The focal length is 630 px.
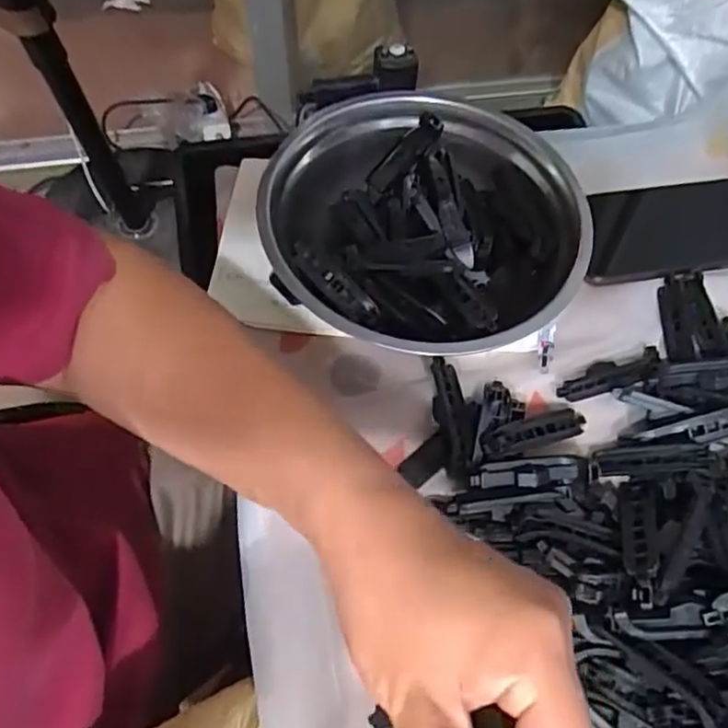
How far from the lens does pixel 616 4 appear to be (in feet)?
3.350

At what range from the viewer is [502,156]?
0.444 metres

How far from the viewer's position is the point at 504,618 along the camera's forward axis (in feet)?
0.621

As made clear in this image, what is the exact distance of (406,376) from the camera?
1.354 feet

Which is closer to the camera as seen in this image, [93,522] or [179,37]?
[93,522]

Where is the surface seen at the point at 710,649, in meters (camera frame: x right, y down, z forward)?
(0.175, 0.143, 0.308)

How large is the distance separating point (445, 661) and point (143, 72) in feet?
4.874

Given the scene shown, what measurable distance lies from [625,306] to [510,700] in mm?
321

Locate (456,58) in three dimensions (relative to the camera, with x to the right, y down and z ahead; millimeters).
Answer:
(199, -648, 1346)

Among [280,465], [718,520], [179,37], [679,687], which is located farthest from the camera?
[179,37]

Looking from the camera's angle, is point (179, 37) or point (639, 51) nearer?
point (639, 51)

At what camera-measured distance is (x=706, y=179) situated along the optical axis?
0.483 metres

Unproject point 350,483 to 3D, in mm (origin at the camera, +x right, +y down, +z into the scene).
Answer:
(-4, 43, 224)

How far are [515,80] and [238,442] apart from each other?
47.16 inches

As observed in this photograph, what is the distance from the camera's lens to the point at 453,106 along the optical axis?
441 millimetres

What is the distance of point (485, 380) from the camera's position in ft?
1.310

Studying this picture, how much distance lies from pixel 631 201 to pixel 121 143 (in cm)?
107.2

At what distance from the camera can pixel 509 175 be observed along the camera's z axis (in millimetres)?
445

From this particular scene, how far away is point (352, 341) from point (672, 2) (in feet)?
2.781

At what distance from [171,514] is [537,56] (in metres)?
1.149

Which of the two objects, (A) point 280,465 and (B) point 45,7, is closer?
(A) point 280,465

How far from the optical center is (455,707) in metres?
0.184

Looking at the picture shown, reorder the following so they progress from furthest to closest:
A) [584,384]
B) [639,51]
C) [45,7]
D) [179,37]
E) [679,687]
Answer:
[179,37]
[639,51]
[45,7]
[584,384]
[679,687]
